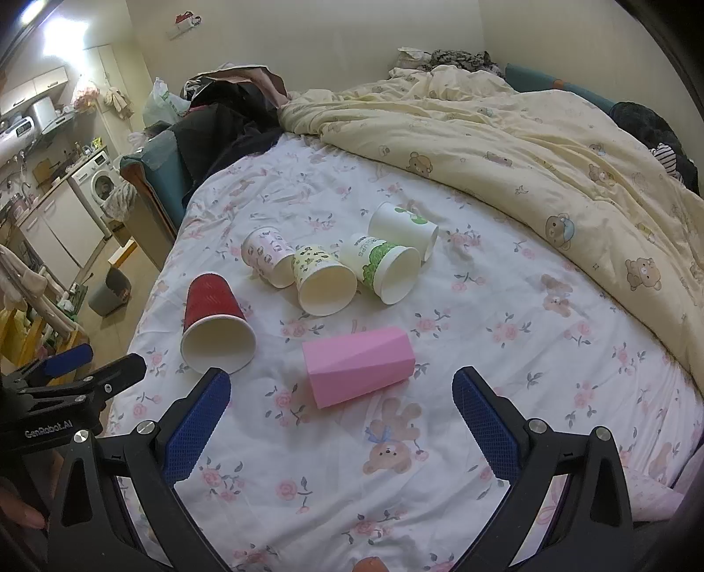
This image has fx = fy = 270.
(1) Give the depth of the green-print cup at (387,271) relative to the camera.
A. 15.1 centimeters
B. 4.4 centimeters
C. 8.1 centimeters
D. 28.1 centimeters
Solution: D. 28.1 centimeters
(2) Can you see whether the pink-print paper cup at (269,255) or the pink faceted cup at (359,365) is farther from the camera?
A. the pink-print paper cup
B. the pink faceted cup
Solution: A. the pink-print paper cup
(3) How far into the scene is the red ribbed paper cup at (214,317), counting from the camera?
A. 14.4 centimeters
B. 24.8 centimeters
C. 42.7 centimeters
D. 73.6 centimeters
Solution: B. 24.8 centimeters
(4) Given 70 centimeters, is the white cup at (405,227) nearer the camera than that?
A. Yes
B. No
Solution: A. Yes
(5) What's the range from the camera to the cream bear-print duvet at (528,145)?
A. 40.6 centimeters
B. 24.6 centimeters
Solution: A. 40.6 centimeters
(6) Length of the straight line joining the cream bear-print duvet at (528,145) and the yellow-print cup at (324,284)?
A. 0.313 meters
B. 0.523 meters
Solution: B. 0.523 meters
